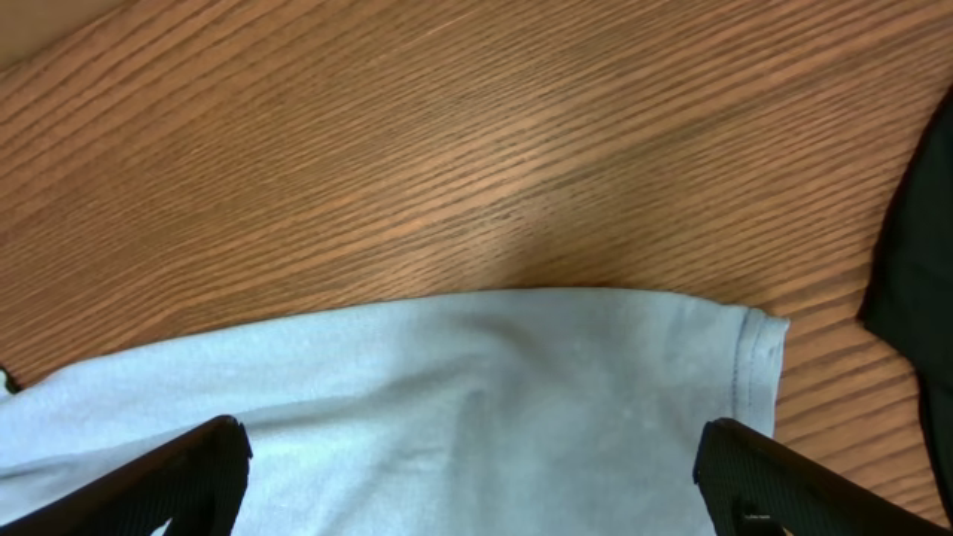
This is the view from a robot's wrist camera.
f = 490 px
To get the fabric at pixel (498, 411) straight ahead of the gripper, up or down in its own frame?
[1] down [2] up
1
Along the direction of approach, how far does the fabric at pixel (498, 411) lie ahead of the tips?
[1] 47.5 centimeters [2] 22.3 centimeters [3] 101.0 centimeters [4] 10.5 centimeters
4
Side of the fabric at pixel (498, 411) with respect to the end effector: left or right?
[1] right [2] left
1
